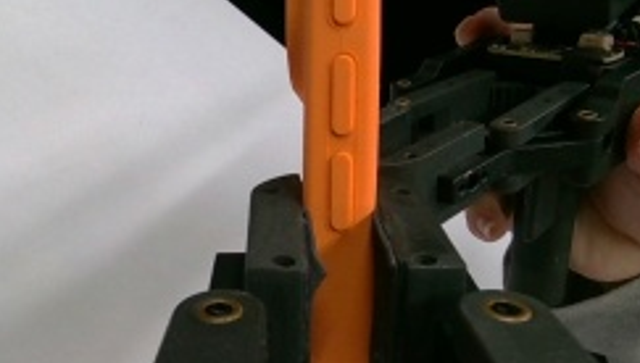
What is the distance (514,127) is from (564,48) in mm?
62

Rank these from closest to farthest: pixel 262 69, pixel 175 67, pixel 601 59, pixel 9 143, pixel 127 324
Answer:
pixel 601 59 → pixel 127 324 → pixel 9 143 → pixel 175 67 → pixel 262 69

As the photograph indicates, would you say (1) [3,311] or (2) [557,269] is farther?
(2) [557,269]

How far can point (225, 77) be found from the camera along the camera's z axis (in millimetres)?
440

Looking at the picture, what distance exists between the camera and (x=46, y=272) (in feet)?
0.787

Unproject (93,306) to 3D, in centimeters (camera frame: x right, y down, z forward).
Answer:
(-9.9, 5.5, 24.2)

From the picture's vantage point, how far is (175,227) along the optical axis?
0.992 feet

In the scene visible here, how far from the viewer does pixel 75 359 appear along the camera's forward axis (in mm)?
220

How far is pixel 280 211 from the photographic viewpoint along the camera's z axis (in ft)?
0.310

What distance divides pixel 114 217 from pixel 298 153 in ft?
0.560

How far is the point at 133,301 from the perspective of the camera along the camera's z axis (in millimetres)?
255

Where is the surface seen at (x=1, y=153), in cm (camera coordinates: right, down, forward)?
(-15.5, -1.3, 27.0)

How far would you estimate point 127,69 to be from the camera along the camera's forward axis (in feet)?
1.234

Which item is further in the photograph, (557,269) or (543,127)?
(557,269)

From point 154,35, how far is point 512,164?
0.327m

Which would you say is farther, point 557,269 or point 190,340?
point 557,269

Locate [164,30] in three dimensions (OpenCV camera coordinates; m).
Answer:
(-0.119, -0.114, 0.437)

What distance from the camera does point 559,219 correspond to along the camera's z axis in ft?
0.776

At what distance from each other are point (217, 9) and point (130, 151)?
23.2 centimetres

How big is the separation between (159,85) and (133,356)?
8.11 inches

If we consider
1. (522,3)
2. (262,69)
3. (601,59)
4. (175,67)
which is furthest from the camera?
(262,69)

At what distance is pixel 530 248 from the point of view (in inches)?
9.49
